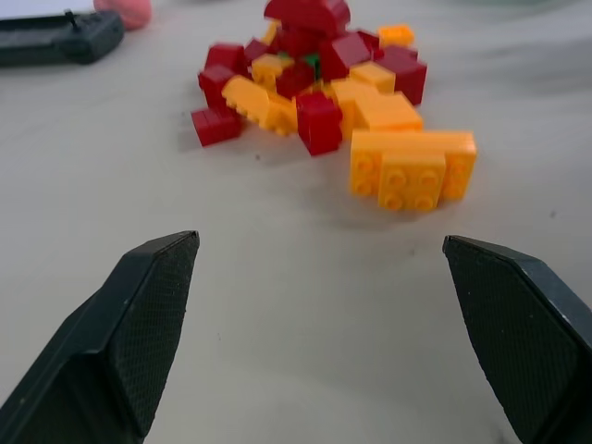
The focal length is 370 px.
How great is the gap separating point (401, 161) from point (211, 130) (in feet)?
0.488

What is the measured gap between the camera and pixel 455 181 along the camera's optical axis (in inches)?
7.81

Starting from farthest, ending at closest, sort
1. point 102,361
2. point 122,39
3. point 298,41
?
point 122,39, point 298,41, point 102,361

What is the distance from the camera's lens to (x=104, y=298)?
0.063 m

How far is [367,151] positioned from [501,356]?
13.9 cm

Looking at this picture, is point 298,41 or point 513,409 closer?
point 513,409

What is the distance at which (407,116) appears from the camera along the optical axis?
0.725ft

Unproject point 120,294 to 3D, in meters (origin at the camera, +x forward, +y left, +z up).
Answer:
(0.064, 0.031, -0.013)

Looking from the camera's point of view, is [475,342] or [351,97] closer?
[475,342]

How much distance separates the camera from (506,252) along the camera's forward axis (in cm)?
8.2

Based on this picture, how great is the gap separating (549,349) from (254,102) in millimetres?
241

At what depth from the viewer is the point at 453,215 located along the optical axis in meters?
0.202

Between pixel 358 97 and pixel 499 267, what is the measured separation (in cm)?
19.0

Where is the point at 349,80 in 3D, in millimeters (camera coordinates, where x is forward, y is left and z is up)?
(264, -39, 104)

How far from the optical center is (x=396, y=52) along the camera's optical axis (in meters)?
0.290

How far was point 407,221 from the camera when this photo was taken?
0.202 meters

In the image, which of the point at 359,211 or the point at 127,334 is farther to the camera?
the point at 359,211

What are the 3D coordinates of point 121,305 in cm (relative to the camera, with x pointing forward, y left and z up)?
(6.1, 3.0, -1.4)

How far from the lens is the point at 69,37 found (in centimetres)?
42.4

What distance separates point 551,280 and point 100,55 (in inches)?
20.75

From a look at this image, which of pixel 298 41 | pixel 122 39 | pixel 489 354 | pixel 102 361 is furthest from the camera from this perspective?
pixel 122 39

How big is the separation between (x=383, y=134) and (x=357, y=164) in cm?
2.3

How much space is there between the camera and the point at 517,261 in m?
0.075
